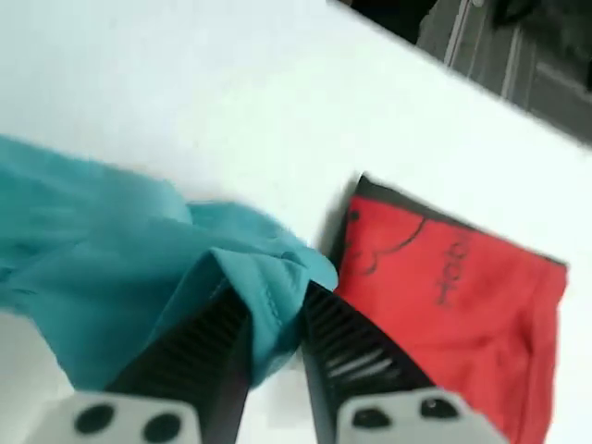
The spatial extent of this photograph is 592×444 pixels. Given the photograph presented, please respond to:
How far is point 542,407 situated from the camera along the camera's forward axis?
11.04 inches

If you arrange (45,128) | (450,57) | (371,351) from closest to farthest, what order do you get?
(371,351) < (45,128) < (450,57)

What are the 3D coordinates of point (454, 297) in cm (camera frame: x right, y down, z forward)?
(10.5, 5.2, 29.3)

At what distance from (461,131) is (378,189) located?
0.389ft

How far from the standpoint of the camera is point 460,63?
142.6cm

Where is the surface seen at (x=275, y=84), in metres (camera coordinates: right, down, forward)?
(-0.025, -0.113, 0.344)

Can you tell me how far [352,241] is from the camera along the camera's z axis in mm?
290

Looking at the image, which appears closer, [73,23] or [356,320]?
[356,320]

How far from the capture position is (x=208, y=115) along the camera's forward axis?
320 mm

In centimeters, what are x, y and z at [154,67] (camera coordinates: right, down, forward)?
(-11.5, -11.8, 31.9)

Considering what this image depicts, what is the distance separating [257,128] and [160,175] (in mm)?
83

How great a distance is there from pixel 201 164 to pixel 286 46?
13.2cm

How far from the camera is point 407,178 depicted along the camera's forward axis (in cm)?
35.2

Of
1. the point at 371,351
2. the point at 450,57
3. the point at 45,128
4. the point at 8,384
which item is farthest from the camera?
the point at 450,57

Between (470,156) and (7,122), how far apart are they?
1.184ft

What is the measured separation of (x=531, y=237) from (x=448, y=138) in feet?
0.37

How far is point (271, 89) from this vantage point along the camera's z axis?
0.34 meters

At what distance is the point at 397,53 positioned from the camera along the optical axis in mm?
388

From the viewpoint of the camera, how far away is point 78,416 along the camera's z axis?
0.07 metres

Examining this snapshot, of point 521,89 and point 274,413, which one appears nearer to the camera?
point 274,413

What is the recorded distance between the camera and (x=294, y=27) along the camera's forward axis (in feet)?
1.20

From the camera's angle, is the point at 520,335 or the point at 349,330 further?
the point at 520,335

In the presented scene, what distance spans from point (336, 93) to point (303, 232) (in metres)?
0.13
